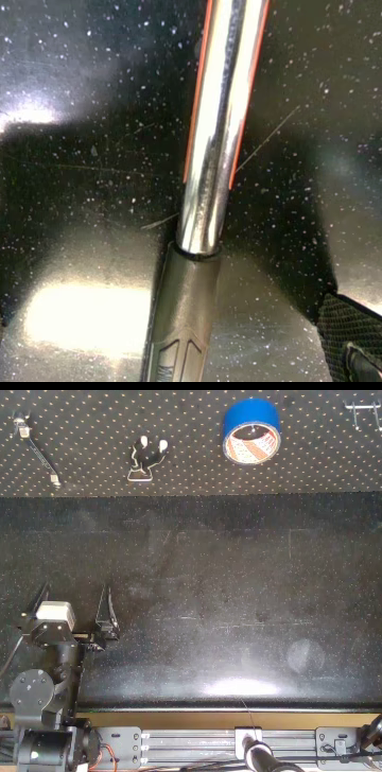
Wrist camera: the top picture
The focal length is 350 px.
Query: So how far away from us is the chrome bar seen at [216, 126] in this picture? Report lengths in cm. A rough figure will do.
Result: Around 7 centimeters
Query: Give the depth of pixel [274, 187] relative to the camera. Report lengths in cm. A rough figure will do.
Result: Around 9 centimeters
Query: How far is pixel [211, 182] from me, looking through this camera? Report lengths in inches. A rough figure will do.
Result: Around 3 inches
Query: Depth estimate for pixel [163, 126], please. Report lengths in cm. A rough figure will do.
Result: Around 8 centimeters
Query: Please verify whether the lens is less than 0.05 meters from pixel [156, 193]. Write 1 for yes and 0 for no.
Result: 0
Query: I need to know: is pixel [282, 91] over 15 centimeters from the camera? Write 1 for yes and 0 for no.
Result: 0
